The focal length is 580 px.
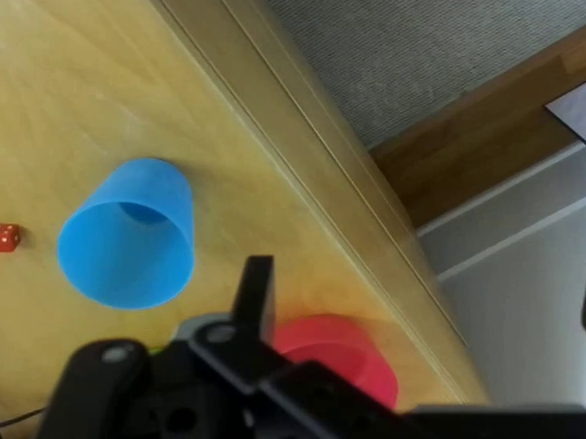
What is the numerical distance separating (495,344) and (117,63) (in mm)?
832

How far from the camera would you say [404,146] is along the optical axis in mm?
1242

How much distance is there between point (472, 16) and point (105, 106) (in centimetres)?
93.4

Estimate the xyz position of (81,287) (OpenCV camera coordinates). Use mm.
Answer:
(-124, 40, 347)

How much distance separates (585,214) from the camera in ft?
3.536

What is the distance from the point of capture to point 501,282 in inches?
42.45

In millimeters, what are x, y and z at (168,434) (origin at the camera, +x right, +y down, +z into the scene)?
(-24, 42, 115)

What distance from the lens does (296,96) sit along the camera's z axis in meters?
0.710

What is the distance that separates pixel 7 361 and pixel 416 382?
34.4 centimetres

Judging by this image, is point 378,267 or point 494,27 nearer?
point 378,267

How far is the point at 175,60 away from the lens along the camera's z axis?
36.6 cm

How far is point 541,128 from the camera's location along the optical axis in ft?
4.047

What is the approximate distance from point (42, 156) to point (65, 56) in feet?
0.235

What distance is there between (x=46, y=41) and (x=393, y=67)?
35.30 inches

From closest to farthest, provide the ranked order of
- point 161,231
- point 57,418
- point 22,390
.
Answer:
point 57,418 < point 161,231 < point 22,390

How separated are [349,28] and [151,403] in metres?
1.095

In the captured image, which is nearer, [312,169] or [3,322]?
[3,322]

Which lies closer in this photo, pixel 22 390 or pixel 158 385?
pixel 158 385

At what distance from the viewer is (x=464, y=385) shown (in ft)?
1.937

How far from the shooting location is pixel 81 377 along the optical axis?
0.336 ft

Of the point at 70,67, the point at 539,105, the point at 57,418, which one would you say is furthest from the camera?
the point at 539,105

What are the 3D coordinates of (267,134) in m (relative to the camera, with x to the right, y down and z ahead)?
(-0.018, -0.063, 0.428)

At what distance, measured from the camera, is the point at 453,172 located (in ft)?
4.187
